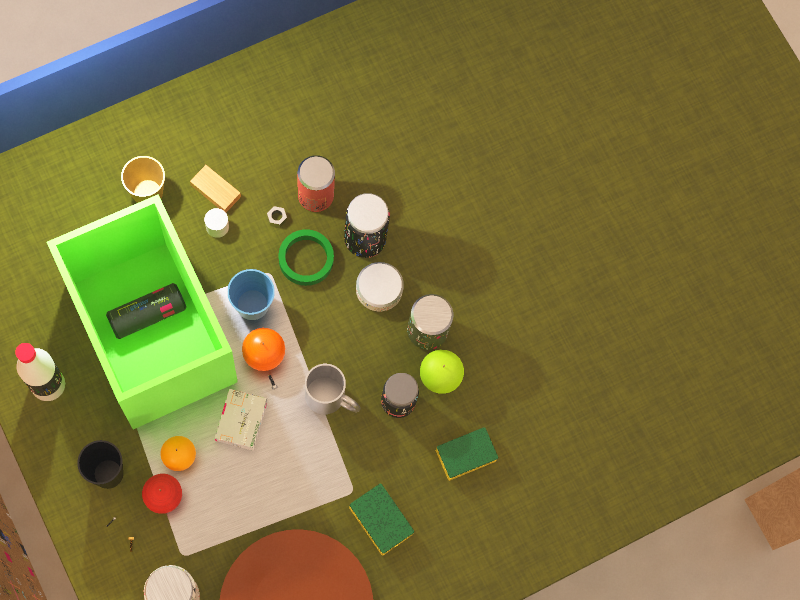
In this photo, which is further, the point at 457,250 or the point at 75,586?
the point at 457,250

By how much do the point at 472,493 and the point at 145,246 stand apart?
728 mm

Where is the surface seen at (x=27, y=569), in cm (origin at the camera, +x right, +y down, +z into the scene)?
(-82.8, 59.9, 339.0)

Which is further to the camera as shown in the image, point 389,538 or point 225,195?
point 225,195

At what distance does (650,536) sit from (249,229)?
1.382 m

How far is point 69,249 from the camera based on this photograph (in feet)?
8.426

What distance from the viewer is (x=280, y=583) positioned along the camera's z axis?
2.603 meters

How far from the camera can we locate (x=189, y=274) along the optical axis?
2522mm

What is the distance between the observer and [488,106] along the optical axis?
9.447ft

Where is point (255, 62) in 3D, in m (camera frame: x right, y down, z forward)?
(-0.273, -0.448, 2.876)

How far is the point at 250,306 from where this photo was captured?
2.737 m

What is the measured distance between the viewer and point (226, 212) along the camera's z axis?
2789mm

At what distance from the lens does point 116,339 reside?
2706mm

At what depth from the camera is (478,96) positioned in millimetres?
2884

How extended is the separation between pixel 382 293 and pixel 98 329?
509 millimetres

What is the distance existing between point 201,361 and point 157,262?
0.337 metres
